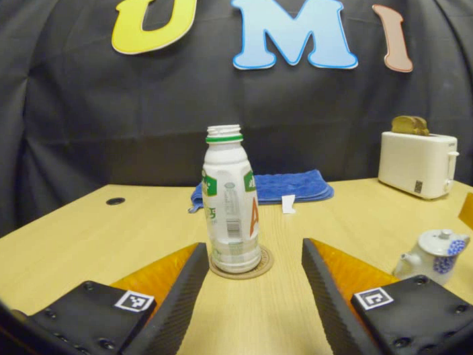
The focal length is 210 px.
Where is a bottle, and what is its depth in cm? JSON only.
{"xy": [230, 201], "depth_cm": 20.9}
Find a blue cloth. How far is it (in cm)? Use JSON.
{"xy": [305, 184], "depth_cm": 52.3}
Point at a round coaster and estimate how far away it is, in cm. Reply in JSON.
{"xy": [266, 261], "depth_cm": 25.9}
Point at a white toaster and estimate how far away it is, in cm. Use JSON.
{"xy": [418, 156], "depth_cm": 41.5}
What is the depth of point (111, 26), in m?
0.543
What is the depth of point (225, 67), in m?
0.568
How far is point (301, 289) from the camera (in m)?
0.200
